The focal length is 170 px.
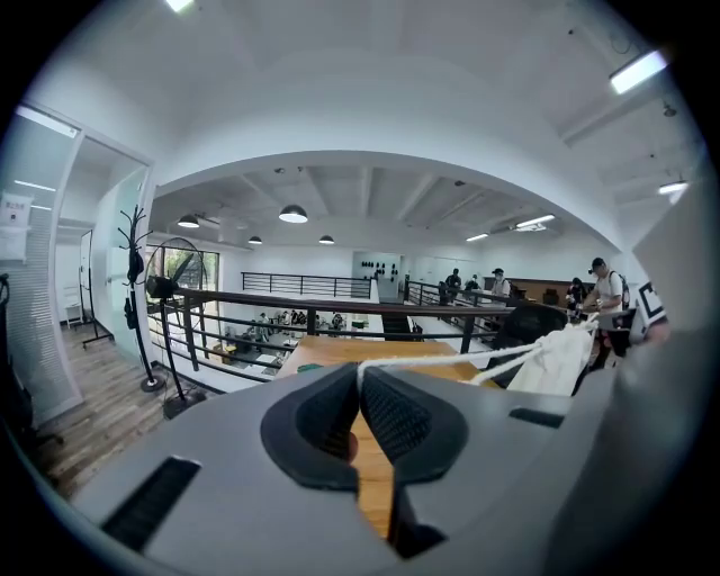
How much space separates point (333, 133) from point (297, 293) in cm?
671.4

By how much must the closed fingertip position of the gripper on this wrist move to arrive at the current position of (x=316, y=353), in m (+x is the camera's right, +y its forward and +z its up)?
(-0.229, 0.769, -0.338)

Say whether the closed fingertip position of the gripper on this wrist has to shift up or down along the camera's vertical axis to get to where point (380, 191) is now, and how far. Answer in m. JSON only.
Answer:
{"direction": "up", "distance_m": 2.739}

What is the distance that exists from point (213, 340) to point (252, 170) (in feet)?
24.382

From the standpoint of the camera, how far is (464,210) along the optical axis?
4.666 metres

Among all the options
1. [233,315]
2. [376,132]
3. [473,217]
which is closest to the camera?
[376,132]

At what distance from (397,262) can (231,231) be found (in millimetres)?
6386

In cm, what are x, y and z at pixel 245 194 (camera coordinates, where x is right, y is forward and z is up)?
(-334.6, 424.5, 267.7)

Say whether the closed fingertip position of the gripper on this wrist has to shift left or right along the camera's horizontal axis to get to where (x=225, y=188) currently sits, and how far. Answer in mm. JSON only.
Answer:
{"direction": "left", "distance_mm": 3731}

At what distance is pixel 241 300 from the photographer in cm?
123.4

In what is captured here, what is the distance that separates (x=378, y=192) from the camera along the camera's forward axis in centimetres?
470.7

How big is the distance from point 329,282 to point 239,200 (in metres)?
4.582

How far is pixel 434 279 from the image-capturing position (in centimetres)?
681.5

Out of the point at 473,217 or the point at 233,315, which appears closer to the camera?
the point at 473,217

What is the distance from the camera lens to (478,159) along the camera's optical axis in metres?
1.092

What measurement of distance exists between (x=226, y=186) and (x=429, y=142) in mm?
5140

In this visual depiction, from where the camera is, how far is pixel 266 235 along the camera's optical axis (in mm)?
6696

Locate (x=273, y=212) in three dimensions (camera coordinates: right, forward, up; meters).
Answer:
(-3.104, 5.727, 2.649)

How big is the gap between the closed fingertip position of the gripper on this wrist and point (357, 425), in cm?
50.1

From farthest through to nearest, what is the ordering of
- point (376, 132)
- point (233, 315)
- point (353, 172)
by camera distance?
point (233, 315) > point (353, 172) > point (376, 132)

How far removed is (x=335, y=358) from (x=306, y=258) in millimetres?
6684

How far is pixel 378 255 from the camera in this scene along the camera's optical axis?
7.274 m

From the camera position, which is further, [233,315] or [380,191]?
[233,315]

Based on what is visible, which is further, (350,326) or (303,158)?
(350,326)

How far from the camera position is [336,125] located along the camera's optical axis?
3.523ft

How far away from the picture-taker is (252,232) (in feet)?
21.655

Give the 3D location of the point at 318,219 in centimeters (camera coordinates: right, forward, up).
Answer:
(-157.4, 670.3, 260.4)
